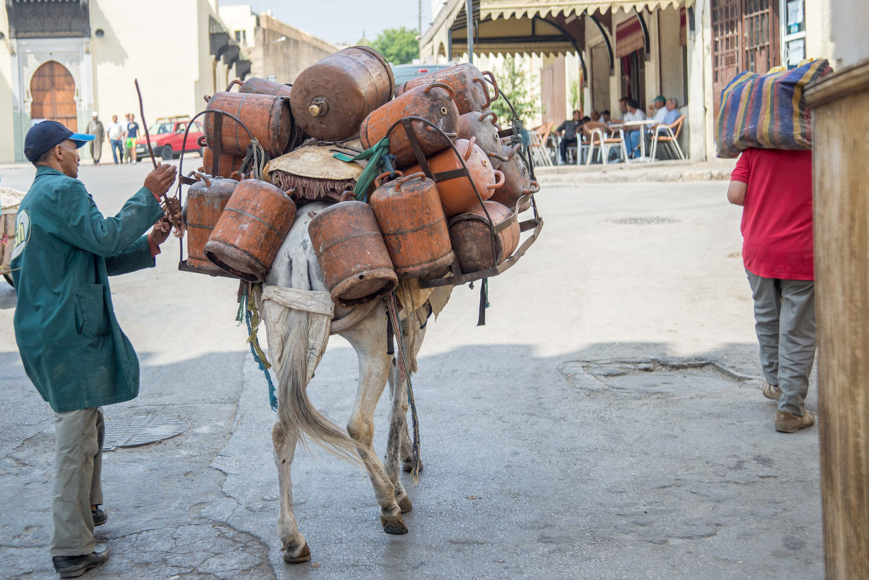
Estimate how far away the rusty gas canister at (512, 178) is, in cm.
381.2
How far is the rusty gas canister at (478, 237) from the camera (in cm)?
327.0
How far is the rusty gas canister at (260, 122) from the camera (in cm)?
343.8
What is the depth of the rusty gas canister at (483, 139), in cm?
368.2
